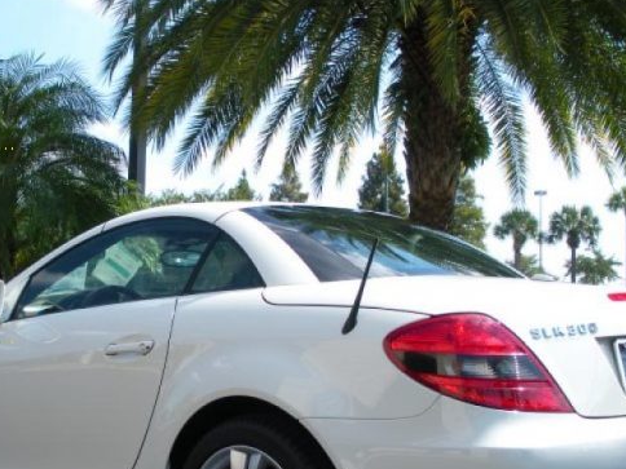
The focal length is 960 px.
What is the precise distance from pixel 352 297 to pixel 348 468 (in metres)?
0.55

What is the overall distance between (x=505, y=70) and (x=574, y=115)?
114cm

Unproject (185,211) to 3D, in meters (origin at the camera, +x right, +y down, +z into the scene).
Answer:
(-0.51, -0.09, 3.85)

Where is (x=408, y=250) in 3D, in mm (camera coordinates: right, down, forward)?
(372, 62, 3804)

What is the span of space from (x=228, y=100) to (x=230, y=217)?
6.52 m

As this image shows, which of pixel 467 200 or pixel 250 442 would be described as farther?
pixel 467 200

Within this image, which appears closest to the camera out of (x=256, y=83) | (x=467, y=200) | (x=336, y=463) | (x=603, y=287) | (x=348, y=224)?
(x=336, y=463)

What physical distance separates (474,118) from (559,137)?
1.13 m

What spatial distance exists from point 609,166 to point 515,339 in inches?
310

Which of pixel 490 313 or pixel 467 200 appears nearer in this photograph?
pixel 490 313

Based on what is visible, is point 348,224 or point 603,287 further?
point 348,224

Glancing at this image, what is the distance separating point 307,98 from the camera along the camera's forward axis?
9951mm

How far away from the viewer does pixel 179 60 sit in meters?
9.43

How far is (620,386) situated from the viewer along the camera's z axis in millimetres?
3049

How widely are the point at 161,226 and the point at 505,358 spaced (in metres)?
1.66

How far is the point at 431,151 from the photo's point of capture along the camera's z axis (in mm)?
9779

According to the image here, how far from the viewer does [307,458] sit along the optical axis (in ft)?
9.67

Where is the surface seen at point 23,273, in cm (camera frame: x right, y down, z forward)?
(-134, 18, 438)

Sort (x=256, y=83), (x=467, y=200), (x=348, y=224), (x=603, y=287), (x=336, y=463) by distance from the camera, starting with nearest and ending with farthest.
(x=336, y=463) < (x=603, y=287) < (x=348, y=224) < (x=256, y=83) < (x=467, y=200)

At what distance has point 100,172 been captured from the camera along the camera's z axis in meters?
10.7

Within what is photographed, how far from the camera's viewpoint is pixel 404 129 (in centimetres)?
1064

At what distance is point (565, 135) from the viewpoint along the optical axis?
9.68 m

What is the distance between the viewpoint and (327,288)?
125 inches
